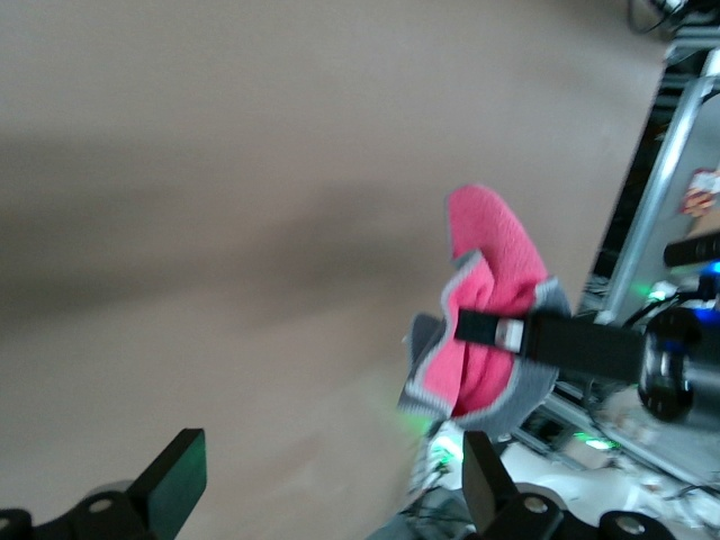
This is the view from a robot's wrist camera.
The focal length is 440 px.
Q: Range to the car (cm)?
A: not in this picture
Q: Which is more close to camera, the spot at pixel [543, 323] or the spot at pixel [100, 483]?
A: spot at pixel [543, 323]
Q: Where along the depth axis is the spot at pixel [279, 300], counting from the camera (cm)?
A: 52.0
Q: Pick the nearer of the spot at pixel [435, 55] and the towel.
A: towel
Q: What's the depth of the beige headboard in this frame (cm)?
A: not in this picture
